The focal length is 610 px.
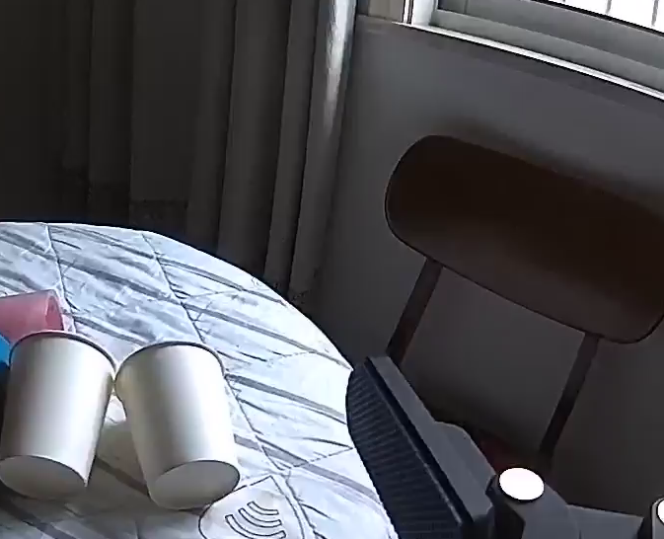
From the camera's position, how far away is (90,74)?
1.193 metres

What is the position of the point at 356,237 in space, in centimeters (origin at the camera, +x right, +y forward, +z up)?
(4.3, 105.4, 5.4)

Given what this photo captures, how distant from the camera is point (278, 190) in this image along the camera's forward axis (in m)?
1.019

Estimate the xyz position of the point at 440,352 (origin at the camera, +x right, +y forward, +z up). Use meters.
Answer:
(0.184, 0.998, -0.137)

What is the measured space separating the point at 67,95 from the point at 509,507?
55.67 inches

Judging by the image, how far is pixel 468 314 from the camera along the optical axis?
37.48 inches

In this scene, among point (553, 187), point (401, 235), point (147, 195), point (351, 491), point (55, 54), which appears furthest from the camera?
point (55, 54)

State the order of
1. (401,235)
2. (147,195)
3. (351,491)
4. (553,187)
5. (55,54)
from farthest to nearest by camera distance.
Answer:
1. (55,54)
2. (147,195)
3. (401,235)
4. (553,187)
5. (351,491)

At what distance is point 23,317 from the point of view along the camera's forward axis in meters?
0.381

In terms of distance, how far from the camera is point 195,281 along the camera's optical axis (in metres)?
0.564

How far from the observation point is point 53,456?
0.950 feet

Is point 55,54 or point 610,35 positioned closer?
point 610,35

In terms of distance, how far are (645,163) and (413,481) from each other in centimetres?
81.1

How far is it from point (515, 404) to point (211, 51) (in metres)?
0.784

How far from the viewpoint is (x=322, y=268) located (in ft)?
3.647

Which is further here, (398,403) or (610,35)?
(610,35)

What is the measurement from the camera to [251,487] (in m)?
0.362

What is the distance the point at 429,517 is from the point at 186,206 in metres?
1.200

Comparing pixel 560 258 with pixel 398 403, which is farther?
pixel 560 258

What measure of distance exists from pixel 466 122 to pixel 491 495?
87.2cm

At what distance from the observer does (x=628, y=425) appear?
2.669ft

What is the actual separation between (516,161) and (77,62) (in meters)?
0.975

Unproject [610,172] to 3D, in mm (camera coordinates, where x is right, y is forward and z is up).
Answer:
(404, 795, 122)
